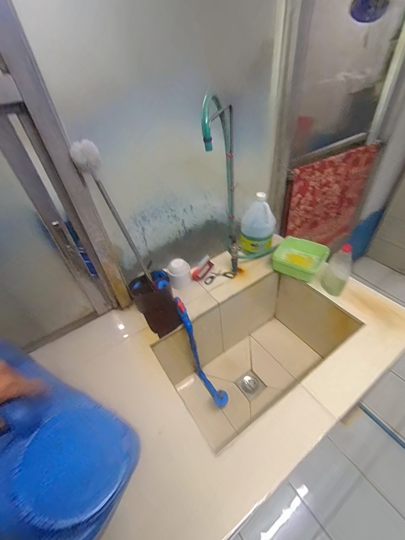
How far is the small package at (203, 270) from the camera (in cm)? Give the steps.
Edges: (192, 279), (213, 264)
Physical size across the view: about 12.0 cm
Size in pixels = sqrt((213 - 192)^2 + (279 - 264)^2) = 26 px
Focal length: about 250 px
Distance = focal length * physical size / size in pixels = 250 * 12.0 / 26 = 115.4 cm
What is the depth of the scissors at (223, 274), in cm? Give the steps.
Edges: (203, 282), (235, 274)
Physical size across the view: about 14.8 cm
Size in pixels = sqrt((235 - 203)^2 + (282 - 274)^2) = 33 px
Distance = focal length * physical size / size in pixels = 250 * 14.8 / 33 = 112.1 cm
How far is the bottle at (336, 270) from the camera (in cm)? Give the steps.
Edges: (351, 246), (326, 292)
Physical size across the view: about 20.2 cm
Size in pixels = sqrt((351 - 326)^2 + (292 - 246)^2) = 52 px
Distance = focal length * physical size / size in pixels = 250 * 20.2 / 52 = 97.1 cm
